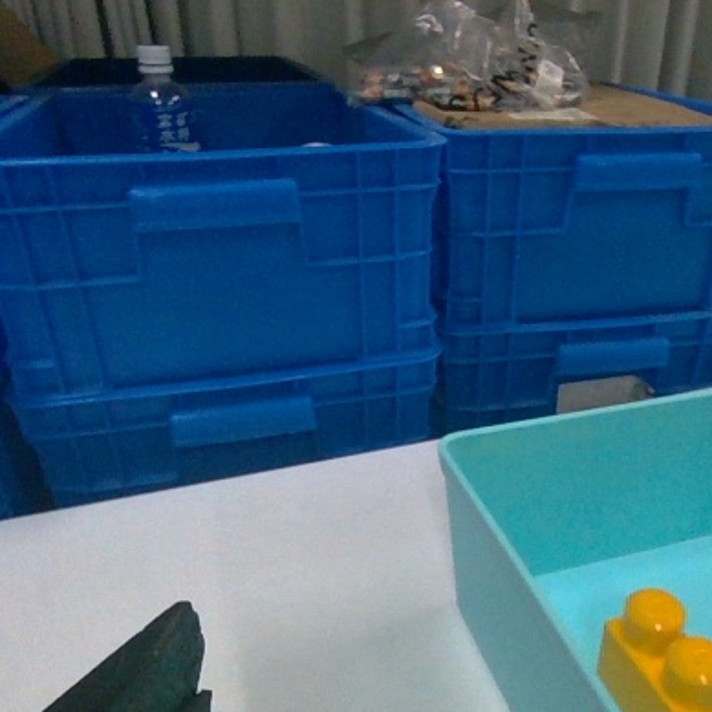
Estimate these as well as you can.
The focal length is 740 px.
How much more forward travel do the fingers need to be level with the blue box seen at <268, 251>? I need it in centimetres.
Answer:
41.2 centimetres
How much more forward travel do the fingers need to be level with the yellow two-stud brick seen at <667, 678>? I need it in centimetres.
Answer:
12.8 centimetres
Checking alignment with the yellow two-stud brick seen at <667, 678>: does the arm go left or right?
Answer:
right
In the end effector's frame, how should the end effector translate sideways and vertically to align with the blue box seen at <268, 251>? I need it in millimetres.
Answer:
left 124 millimetres, down 69 millimetres
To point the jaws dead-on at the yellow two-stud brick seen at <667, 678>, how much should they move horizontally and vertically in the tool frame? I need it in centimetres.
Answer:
right 7.9 centimetres, down 15.8 centimetres
